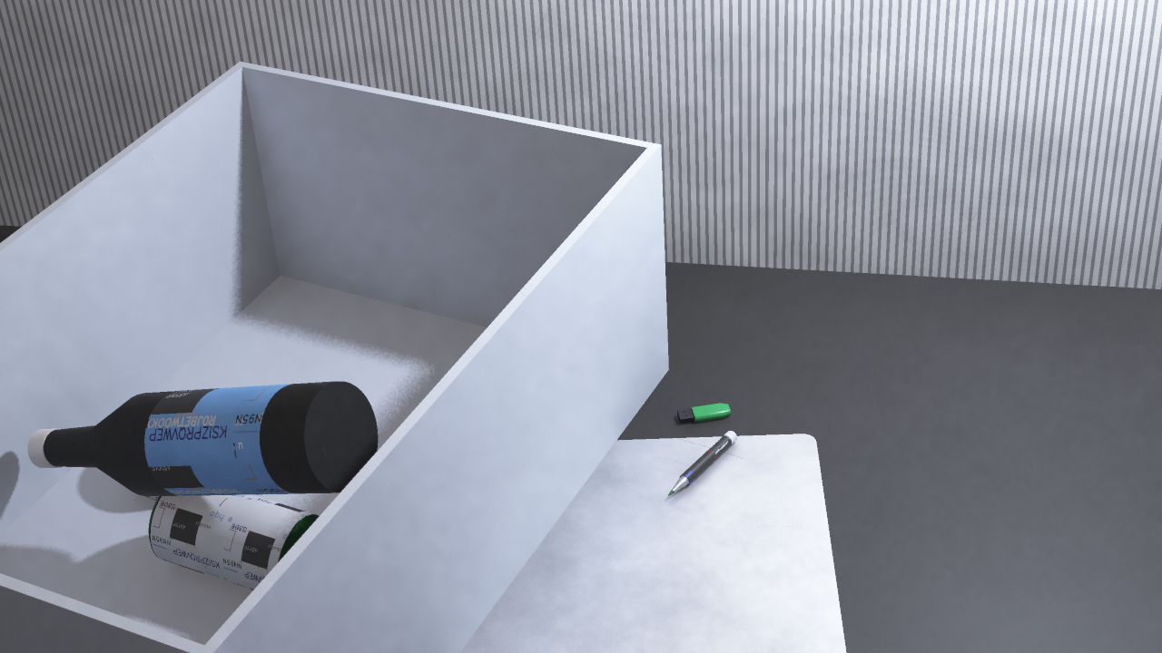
Looking through the camera, the bottle at [224, 441] is about 4.1 feet away.
Looking through the camera, the point at [323, 498] is about 4.8 feet away.
Looking through the camera, the point at [275, 269] is about 5.6 feet away.
Looking through the camera, the USB stick at [704, 413] is about 4.9 feet away.
Looking through the camera, the can at [226, 534] is about 4.4 feet away.
